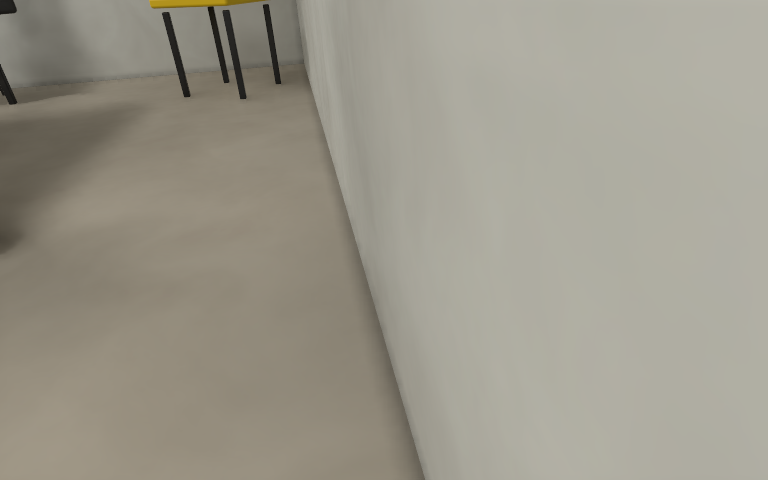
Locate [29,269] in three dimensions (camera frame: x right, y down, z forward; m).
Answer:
(-0.842, 0.070, 1.087)

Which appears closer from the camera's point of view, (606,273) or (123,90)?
(606,273)

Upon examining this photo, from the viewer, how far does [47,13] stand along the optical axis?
117.84 inches

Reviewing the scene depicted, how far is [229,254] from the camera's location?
1101 millimetres

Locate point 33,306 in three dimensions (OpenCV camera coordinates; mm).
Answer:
(-734, 139, 959)

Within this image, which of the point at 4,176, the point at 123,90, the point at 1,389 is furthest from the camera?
the point at 123,90

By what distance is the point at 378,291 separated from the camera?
80.3 cm

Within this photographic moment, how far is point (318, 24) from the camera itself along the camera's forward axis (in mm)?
1339

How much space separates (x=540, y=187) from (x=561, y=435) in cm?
10.9

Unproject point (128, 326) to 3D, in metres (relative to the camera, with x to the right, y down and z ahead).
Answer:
(-0.495, 0.168, 0.887)

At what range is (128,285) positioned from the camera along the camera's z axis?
1008 millimetres

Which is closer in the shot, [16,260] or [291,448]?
[291,448]

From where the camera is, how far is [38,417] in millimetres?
708

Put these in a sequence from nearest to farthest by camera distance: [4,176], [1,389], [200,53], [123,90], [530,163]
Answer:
[530,163]
[1,389]
[4,176]
[123,90]
[200,53]

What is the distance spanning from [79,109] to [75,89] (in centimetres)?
68.2

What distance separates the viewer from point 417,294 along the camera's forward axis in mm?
469

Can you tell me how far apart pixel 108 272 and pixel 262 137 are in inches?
38.83

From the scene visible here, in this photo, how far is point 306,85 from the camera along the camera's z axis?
2755 mm

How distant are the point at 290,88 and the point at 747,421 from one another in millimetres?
2834

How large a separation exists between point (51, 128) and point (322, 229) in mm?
1821

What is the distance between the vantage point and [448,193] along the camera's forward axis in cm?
31.5

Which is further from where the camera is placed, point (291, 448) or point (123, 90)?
point (123, 90)

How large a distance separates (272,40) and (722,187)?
115.66 inches
